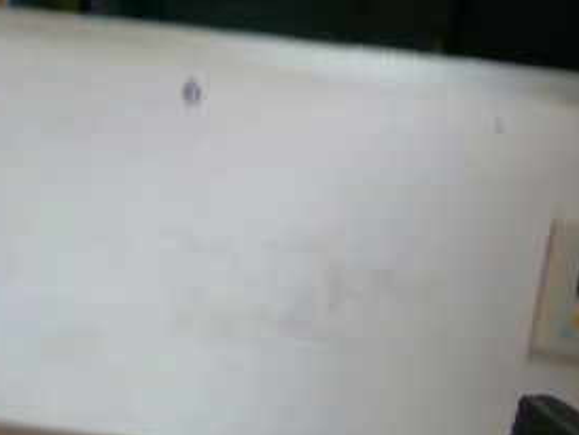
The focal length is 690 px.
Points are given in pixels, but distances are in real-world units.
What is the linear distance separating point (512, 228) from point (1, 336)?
0.484 metres

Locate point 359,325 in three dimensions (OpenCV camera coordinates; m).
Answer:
(0.061, 0.100, 0.669)

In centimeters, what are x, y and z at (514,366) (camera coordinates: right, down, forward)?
(20.4, 13.7, 69.4)

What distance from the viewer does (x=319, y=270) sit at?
2.149 feet

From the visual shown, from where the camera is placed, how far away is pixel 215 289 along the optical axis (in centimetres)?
64.5

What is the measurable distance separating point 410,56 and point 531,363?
0.308 meters

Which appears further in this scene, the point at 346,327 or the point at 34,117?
the point at 346,327

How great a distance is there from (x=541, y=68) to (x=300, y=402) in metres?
0.393

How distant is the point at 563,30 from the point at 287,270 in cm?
34.9

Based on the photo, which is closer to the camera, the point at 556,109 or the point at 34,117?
the point at 34,117

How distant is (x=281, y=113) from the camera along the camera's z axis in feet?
2.057

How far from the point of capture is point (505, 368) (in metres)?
0.694

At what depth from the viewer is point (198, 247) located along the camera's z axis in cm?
63.6

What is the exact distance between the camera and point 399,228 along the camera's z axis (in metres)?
0.658

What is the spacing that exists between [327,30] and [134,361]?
0.365 m

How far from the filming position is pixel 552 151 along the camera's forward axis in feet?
2.182

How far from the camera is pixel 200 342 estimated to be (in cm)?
65.1

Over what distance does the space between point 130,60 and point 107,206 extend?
0.135 metres

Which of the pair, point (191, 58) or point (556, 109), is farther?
point (556, 109)

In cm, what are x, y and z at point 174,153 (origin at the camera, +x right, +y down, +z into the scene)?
(-10.5, -5.8, 61.9)

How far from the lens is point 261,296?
2.138 feet
